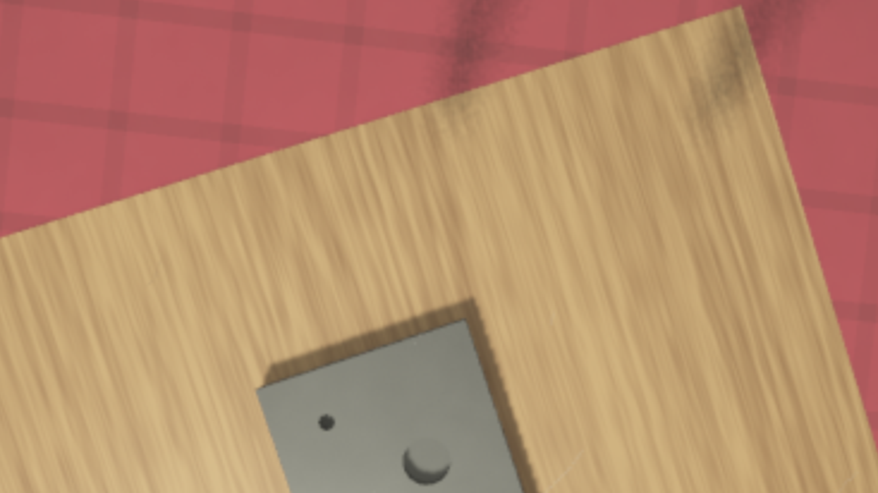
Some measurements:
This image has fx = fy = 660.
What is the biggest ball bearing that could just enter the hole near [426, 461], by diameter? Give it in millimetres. 19
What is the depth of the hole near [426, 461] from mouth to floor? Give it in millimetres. 5
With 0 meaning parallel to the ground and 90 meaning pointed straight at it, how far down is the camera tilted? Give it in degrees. 86
